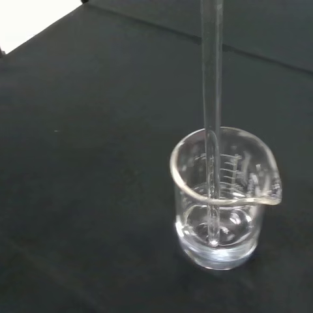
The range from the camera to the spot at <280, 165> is 37.7 centimeters.
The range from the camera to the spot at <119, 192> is 36.8 centimeters.
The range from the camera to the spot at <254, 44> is 51.0 centimeters.
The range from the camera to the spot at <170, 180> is 37.5 centimeters.
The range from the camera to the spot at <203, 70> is 46.5 centimeters.
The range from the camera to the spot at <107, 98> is 45.9 centimeters.
